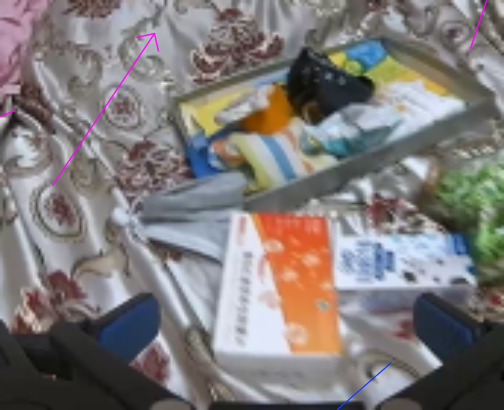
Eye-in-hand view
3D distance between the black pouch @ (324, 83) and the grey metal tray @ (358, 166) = 3.9 inches
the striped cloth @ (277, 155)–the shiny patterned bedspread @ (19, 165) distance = 10.9 inches
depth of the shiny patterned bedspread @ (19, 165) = 14.7 inches
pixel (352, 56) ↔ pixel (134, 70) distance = 13.0 inches
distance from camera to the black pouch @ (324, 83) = 15.7 inches
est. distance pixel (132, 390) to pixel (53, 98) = 21.6 inches
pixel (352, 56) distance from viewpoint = 22.4 inches
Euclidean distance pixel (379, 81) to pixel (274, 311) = 16.3 inches
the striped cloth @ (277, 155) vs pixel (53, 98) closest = the striped cloth @ (277, 155)
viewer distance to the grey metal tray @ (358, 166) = 14.7 inches
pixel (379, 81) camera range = 20.8 inches
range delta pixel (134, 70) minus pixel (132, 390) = 18.5 inches
